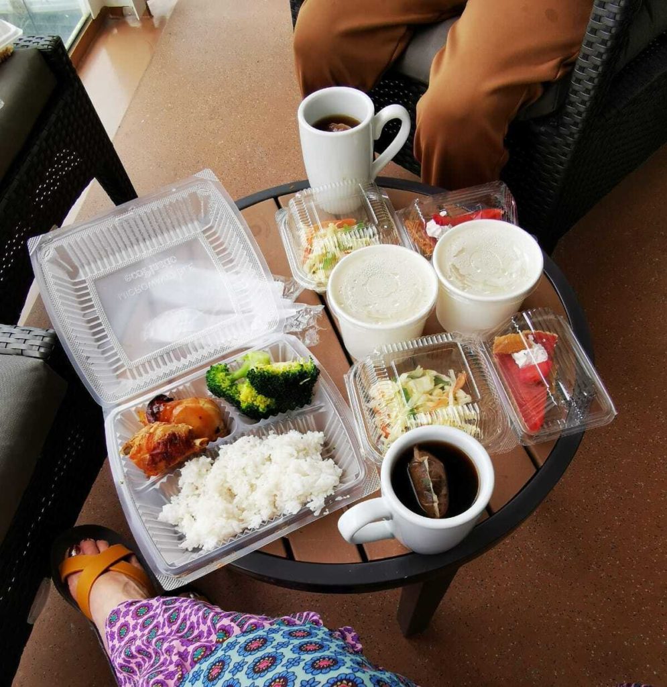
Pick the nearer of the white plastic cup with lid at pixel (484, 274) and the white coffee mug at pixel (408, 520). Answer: Pretty sure it's the white coffee mug.
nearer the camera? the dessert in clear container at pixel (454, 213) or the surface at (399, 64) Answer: That's the dessert in clear container at pixel (454, 213).
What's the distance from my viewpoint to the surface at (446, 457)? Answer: It's about 678 millimeters away.
